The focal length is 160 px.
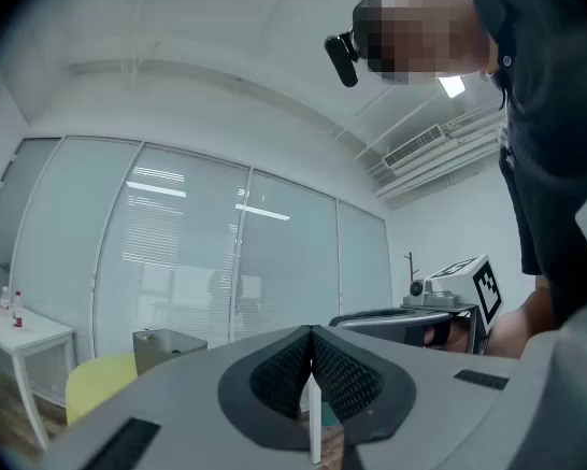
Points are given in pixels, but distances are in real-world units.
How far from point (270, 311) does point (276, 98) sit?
2.616 meters

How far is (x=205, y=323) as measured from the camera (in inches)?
41.58

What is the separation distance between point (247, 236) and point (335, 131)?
215.9 centimetres

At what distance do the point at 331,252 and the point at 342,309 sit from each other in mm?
645

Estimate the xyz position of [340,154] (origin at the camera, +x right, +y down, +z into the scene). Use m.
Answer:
(0.715, -1.290, 2.381)

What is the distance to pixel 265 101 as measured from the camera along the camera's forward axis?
1981 mm

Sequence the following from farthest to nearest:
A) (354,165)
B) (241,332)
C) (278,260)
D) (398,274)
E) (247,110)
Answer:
(354,165), (398,274), (247,110), (278,260), (241,332)

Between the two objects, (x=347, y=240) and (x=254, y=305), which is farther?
(x=347, y=240)

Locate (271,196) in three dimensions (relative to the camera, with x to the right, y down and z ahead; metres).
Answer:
(-0.222, -0.387, 1.618)

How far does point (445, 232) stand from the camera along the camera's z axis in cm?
175.6

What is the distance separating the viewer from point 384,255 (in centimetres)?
220.7

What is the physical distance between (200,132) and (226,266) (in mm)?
1375

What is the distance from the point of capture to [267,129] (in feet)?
6.063

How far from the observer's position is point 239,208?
1.436 metres

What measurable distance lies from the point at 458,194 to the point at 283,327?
2.929 m

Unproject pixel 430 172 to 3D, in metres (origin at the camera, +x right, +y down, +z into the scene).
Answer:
(1.967, -0.958, 1.835)

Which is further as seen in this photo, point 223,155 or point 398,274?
point 398,274

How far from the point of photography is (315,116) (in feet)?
7.029

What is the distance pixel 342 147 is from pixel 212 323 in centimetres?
289.4

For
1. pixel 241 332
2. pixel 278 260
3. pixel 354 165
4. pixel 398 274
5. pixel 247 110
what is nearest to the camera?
pixel 241 332

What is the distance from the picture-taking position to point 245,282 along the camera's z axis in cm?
127.4

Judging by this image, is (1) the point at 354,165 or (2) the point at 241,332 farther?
(1) the point at 354,165

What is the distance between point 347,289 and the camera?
1.713m
